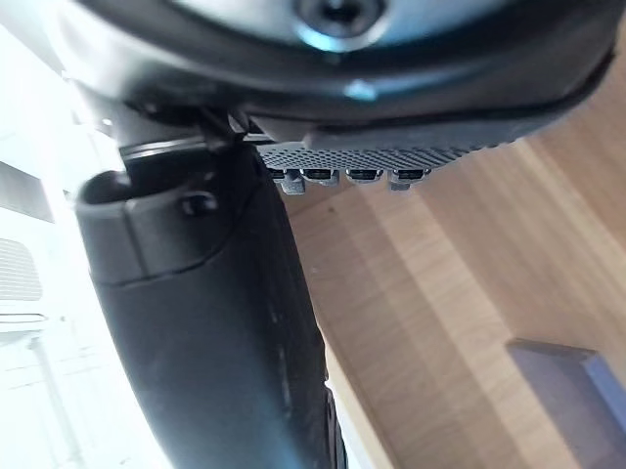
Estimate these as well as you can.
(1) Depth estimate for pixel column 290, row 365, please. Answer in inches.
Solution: Roughly 2.5 inches.
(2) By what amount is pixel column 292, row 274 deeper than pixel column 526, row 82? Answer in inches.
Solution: Roughly 0.9 inches.
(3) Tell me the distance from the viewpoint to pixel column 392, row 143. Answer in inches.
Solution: Roughly 2.4 inches.
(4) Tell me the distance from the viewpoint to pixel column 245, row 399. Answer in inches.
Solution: Roughly 2.3 inches.
